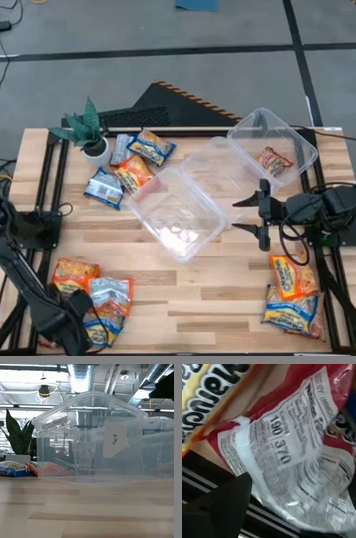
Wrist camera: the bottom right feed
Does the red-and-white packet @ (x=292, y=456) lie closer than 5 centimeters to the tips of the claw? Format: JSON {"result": true}
